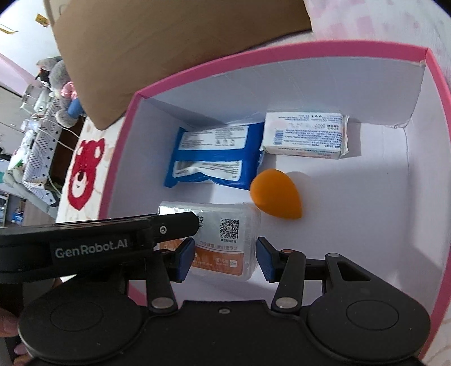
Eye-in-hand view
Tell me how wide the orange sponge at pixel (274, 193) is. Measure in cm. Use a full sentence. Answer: Measured across, the orange sponge at pixel (274, 193) comes to 4.5 cm.
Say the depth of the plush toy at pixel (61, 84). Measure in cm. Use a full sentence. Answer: Seen from the camera, the plush toy at pixel (61, 84) lies at a depth of 68.5 cm.
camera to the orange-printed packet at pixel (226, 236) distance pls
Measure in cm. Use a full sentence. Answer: The distance between the lens and the orange-printed packet at pixel (226, 236) is 13.6 cm.
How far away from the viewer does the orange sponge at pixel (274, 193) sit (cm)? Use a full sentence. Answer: The distance from the camera to the orange sponge at pixel (274, 193) is 18.1 cm.
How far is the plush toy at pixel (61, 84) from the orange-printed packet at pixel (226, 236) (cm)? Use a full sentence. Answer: A straight line from the plush toy at pixel (61, 84) to the orange-printed packet at pixel (226, 236) would be 111.4 cm long.
